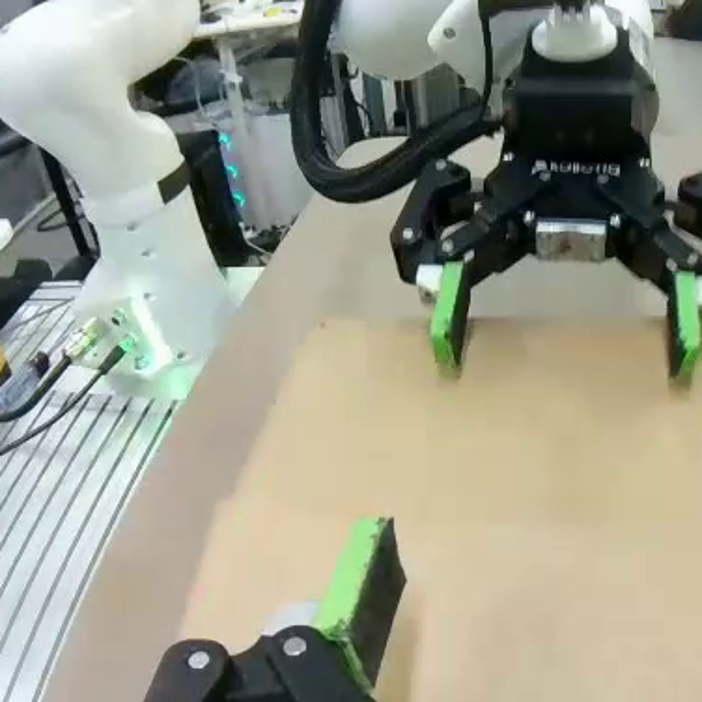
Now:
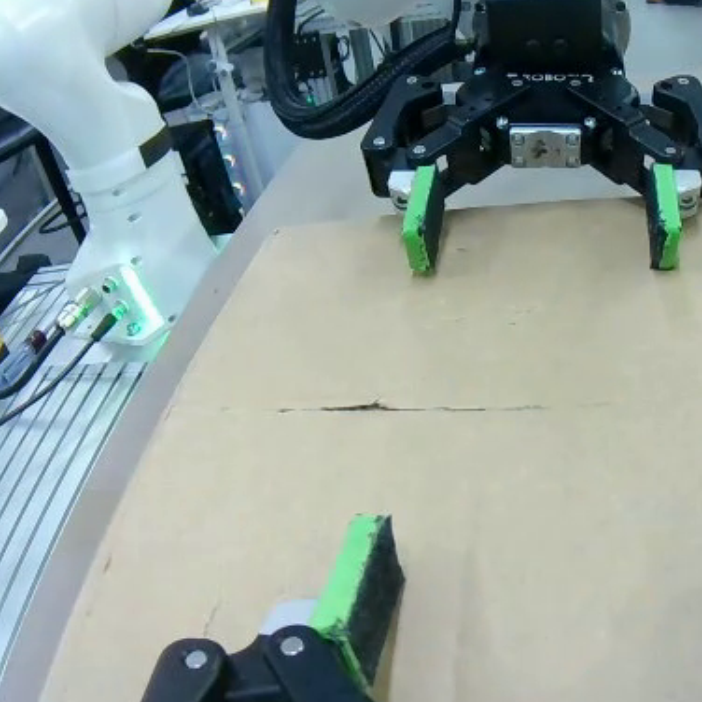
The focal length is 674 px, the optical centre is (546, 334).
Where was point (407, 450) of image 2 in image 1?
[476, 591]
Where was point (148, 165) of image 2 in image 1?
[165, 201]
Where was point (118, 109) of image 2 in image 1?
[137, 142]
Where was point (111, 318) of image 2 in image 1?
[119, 350]
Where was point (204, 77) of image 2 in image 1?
[211, 86]
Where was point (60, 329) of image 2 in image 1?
[67, 358]
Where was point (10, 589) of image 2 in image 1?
[13, 622]
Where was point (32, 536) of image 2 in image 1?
[36, 570]
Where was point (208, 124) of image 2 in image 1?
[213, 134]
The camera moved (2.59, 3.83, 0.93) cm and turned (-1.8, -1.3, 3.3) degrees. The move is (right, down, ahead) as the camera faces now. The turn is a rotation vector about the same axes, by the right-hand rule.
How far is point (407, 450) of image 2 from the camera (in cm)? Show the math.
Same point in image 1: (476, 591)
Lens distortion: too large to triangulate
Estimated depth ≈ 18.1 cm
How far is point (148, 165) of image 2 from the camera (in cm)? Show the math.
Same point in image 1: (165, 201)
Lens distortion: too large to triangulate
Estimated depth ≈ 54.6 cm
